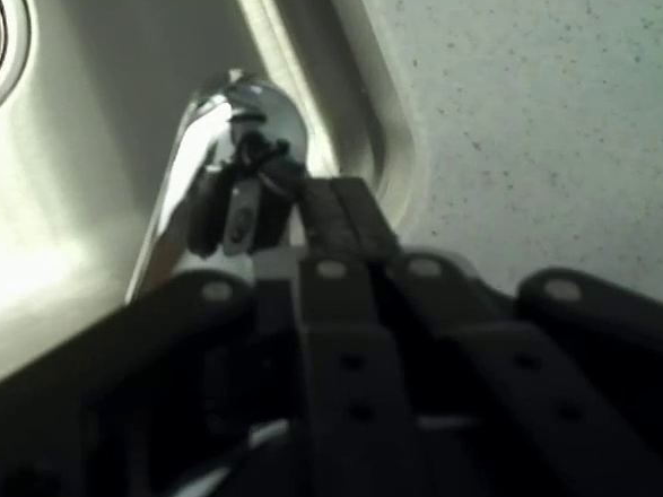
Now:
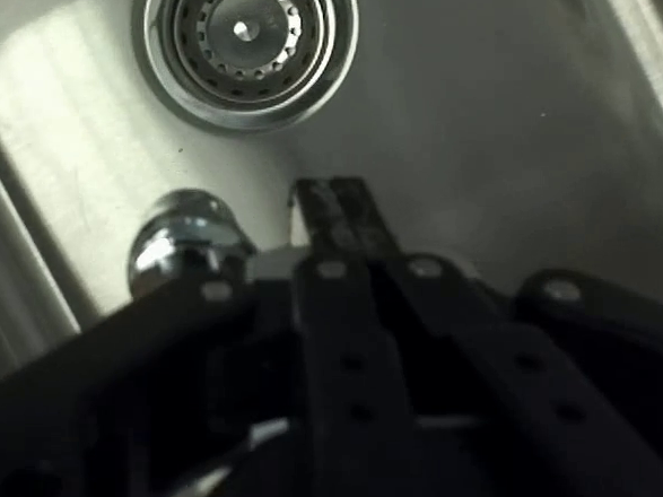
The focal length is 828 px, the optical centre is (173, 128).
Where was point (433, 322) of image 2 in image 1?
on the gripper
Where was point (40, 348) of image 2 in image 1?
out of view
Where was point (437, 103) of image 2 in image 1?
[108, 123]
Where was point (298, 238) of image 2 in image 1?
on the gripper
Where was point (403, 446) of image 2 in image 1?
on the gripper
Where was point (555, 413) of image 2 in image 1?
on the gripper
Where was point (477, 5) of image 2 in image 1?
[146, 32]
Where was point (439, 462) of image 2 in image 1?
on the gripper
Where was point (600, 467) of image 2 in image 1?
on the gripper
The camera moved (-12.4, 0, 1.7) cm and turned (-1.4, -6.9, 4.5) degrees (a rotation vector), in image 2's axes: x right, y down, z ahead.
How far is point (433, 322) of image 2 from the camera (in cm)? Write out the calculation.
Match in image 1: it moves with the camera, so can't triangulate
Depth by eye ≈ 11.3 cm
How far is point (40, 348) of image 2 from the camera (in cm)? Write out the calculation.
Match in image 1: out of view, so can't triangulate
Depth by eye ≈ 44.8 cm
